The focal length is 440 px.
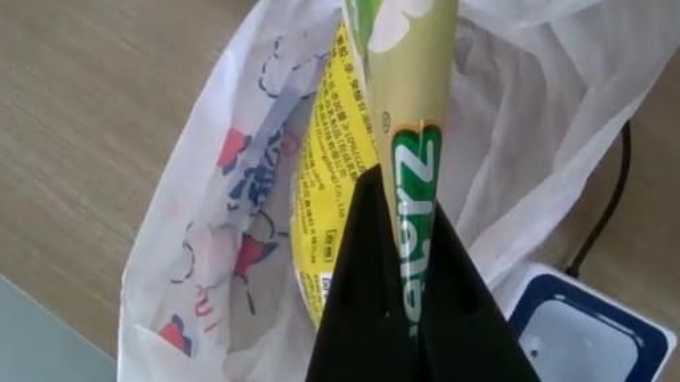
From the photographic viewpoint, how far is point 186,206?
294 mm

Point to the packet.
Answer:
(401, 47)

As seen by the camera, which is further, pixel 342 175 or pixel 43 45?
pixel 43 45

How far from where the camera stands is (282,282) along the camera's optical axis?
12.69 inches

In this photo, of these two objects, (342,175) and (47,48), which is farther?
(47,48)

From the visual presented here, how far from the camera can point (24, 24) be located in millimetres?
322

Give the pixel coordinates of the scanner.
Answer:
(580,353)

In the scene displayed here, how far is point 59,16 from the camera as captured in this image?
0.32 metres

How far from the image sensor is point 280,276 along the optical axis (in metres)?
0.32

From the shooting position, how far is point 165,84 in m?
0.31

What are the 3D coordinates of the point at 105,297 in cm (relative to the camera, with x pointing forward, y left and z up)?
(30.1, 16.1, -7.3)

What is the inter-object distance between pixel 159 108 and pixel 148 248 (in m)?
0.10

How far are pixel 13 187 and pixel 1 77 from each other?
0.261 ft

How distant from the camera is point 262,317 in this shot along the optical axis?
1.046ft

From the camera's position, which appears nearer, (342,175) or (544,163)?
(342,175)

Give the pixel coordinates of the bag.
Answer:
(233, 206)

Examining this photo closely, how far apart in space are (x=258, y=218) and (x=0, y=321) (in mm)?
1054

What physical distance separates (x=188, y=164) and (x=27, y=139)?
12.7 centimetres

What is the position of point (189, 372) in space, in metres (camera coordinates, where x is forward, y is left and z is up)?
(0.264, 0.091, -0.110)

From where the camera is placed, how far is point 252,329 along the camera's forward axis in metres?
0.32
